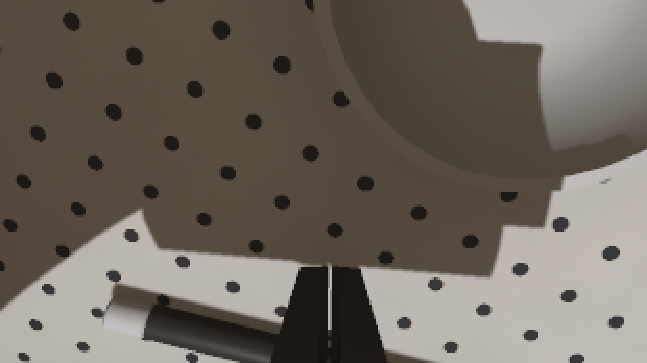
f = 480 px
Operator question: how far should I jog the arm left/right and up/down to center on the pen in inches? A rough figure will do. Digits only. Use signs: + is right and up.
-1, -1

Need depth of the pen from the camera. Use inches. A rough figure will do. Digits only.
6

